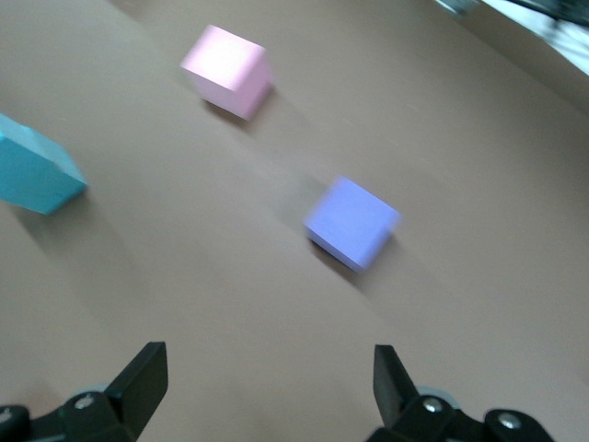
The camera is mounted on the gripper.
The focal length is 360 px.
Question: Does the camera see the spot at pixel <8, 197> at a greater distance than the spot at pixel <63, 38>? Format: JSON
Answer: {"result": false}

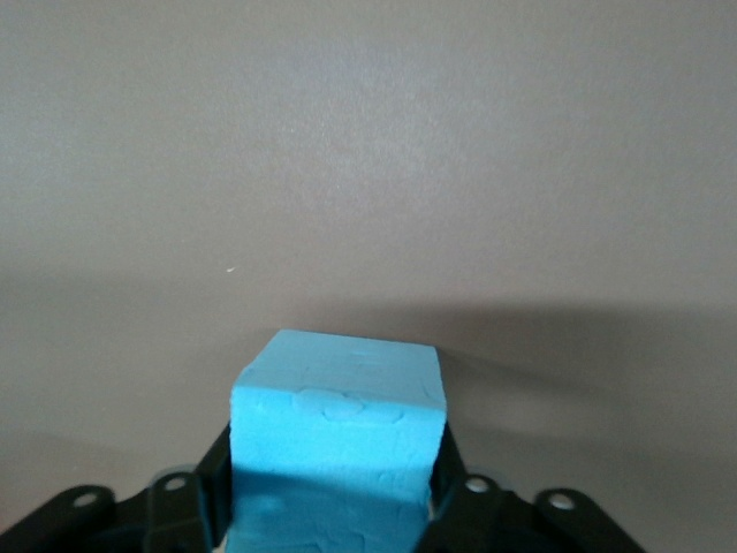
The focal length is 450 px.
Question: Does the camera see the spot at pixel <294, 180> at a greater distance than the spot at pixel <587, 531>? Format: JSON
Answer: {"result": true}

